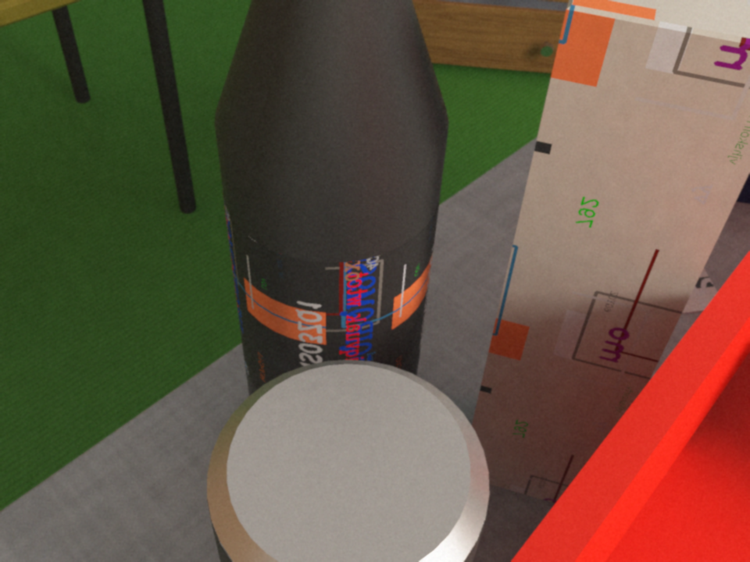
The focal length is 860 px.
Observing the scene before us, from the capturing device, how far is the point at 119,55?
5.713ft

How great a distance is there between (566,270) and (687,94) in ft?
0.19

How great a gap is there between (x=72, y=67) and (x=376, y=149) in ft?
5.01

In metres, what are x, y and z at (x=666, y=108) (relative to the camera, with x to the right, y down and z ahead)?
(0.060, -0.036, 0.177)

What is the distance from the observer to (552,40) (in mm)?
1669

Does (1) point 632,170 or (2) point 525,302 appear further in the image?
(2) point 525,302

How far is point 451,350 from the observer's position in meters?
0.34

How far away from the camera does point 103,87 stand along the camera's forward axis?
5.480ft

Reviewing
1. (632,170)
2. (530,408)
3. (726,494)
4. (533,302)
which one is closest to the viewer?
(632,170)

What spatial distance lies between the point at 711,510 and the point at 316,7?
0.733 ft

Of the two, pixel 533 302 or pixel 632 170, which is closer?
pixel 632 170

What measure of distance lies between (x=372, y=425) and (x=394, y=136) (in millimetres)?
70

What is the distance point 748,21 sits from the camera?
0.545ft

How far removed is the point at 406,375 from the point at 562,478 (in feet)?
0.45

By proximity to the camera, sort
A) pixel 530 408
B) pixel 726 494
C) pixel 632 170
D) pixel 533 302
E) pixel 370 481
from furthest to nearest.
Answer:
pixel 726 494 → pixel 530 408 → pixel 533 302 → pixel 632 170 → pixel 370 481

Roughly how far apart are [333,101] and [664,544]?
19.5 centimetres

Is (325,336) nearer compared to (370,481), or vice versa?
(370,481)

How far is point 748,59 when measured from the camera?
16.4 centimetres

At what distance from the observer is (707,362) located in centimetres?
19.5

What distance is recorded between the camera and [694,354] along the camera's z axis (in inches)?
7.73

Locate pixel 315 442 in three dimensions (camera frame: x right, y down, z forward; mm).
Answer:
(-11, 30, 161)

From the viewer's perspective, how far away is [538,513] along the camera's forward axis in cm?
29.9

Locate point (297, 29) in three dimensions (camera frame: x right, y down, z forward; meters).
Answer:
(-0.017, -0.054, 0.183)
